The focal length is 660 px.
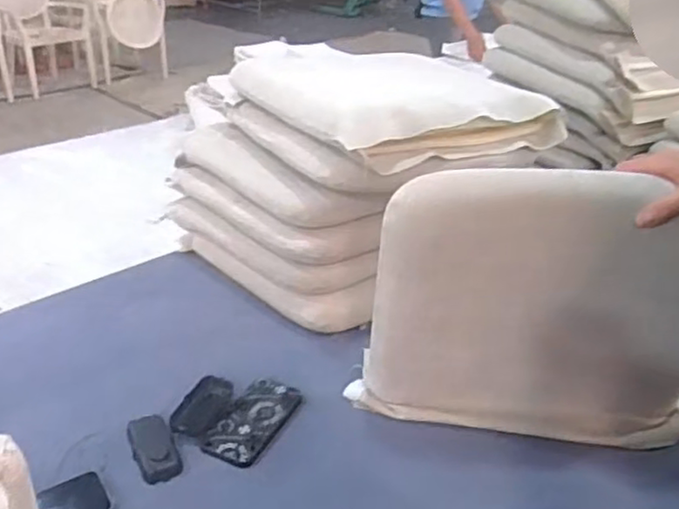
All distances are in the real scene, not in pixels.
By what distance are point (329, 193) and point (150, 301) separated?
0.42 metres

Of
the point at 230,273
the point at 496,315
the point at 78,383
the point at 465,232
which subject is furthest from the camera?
the point at 230,273

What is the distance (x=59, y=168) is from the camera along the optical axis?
230.3 cm

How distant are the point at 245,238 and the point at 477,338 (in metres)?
0.50

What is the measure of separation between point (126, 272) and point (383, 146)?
0.64 metres

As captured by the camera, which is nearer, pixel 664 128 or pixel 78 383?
pixel 78 383

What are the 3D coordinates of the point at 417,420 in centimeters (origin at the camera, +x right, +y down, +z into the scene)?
(11.3, 24.2, 96.8)

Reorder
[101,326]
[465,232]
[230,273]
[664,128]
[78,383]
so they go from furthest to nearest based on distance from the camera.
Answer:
[664,128]
[230,273]
[101,326]
[78,383]
[465,232]

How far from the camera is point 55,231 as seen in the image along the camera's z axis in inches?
75.00

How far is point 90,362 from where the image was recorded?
1.04m

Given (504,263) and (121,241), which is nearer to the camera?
(504,263)

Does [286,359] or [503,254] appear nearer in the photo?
[503,254]

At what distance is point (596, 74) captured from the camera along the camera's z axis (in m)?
1.65

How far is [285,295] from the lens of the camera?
1.16m

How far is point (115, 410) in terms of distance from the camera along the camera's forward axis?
0.94 m

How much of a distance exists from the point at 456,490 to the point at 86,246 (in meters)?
1.33

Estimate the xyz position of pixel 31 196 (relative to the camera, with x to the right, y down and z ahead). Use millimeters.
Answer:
(-999, -188, 2109)

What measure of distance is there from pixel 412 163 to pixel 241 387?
1.412ft

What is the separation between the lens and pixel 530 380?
0.94m

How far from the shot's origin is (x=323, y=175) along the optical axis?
3.268ft

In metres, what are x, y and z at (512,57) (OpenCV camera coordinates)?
(0.499, -0.567, 1.925)

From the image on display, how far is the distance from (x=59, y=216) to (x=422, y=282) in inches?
59.65

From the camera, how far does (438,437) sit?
947 mm
